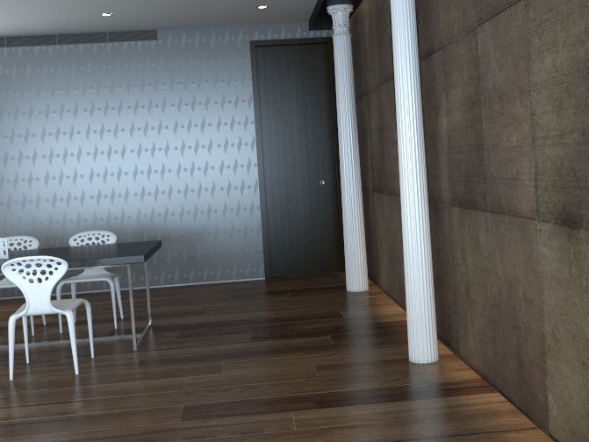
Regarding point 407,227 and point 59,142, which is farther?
point 59,142

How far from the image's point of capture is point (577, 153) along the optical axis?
9.93 feet

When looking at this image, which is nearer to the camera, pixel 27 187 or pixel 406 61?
pixel 406 61

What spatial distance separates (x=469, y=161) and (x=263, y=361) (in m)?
1.97

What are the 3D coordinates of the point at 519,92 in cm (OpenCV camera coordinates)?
(105, -60, 361)

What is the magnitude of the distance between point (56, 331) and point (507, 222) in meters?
4.49

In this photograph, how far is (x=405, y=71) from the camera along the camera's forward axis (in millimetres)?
4887

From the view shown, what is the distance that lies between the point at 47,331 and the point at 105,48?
3.59 m

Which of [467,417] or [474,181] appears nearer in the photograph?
[467,417]

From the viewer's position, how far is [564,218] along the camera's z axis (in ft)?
10.5

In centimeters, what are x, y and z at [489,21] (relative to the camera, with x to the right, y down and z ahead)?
(100, -103, 395)

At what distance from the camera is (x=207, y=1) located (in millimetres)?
7667

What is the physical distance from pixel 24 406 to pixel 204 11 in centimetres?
485

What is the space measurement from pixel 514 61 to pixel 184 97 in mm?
5946

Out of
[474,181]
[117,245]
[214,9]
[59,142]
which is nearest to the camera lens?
[474,181]

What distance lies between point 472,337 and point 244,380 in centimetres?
143

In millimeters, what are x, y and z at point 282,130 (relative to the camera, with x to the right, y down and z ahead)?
(-145, -1083, 9248)

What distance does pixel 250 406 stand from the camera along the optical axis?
4.36 meters

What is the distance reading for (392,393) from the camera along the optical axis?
14.5ft

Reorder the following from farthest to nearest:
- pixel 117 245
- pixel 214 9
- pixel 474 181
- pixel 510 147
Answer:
pixel 214 9
pixel 117 245
pixel 474 181
pixel 510 147

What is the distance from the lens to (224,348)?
581 cm

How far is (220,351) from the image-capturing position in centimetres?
573

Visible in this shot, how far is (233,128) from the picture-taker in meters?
9.13
